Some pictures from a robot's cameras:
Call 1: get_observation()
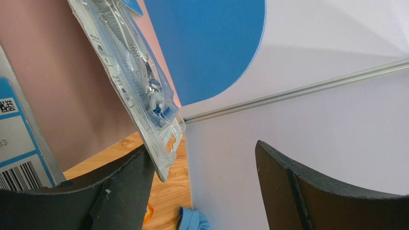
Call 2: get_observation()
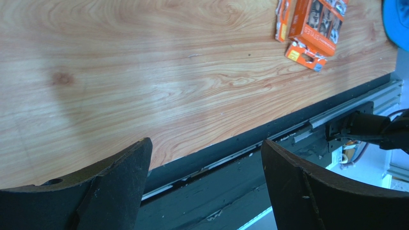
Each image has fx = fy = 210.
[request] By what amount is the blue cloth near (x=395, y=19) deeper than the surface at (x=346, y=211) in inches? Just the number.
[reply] 16.9
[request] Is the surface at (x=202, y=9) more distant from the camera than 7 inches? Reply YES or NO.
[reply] YES
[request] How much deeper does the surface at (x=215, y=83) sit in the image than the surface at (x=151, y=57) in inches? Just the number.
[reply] 1.9
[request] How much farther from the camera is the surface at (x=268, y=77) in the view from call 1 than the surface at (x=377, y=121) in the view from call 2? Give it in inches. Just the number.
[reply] 12.4
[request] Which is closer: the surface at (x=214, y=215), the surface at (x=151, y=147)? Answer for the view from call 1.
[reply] surface at (x=151, y=147)
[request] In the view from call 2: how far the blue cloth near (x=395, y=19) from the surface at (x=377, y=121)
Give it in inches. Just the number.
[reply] 10.6
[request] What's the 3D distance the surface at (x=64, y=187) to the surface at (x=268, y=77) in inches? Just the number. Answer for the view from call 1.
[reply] 28.9
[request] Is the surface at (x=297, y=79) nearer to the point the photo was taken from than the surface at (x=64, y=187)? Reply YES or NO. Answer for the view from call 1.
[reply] NO
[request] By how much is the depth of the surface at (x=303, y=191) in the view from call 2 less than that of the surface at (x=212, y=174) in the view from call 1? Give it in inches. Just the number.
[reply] 35.4
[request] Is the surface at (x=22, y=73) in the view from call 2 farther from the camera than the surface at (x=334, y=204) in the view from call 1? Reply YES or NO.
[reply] YES
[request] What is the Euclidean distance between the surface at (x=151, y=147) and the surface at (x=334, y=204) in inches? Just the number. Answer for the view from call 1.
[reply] 3.6
